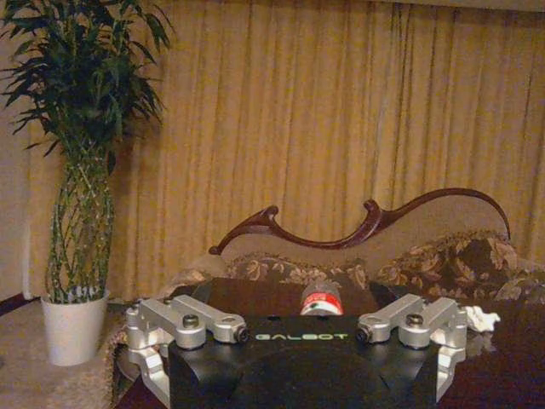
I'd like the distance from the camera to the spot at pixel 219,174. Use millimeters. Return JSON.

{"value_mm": 2396}

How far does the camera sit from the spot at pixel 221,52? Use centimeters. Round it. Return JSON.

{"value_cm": 232}

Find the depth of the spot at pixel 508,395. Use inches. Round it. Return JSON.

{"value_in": 15}

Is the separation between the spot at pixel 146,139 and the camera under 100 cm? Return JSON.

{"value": false}

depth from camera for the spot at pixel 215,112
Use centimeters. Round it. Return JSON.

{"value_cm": 235}

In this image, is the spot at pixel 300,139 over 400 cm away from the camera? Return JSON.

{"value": false}

